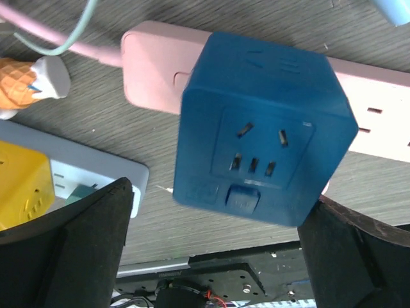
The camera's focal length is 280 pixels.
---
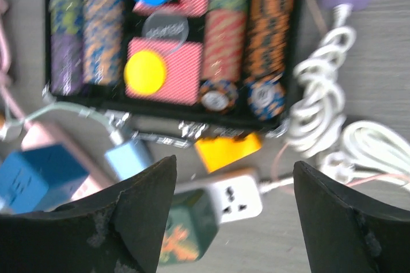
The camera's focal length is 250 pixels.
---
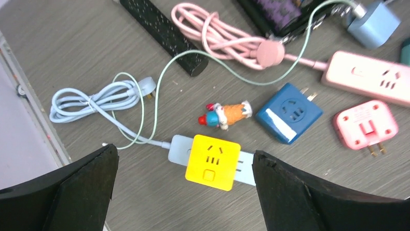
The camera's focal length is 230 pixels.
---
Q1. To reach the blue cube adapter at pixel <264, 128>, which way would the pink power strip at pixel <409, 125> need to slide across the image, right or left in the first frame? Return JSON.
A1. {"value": "left"}

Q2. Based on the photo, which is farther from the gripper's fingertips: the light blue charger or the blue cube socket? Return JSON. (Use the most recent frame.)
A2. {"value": "light blue charger"}

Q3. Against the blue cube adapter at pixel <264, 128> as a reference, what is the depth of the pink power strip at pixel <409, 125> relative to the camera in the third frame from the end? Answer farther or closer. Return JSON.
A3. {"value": "farther"}

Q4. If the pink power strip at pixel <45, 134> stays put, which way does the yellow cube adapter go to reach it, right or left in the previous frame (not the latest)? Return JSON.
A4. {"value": "left"}

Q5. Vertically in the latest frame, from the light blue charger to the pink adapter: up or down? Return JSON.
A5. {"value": "down"}

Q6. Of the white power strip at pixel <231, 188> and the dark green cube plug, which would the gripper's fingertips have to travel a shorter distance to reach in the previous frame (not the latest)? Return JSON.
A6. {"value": "dark green cube plug"}

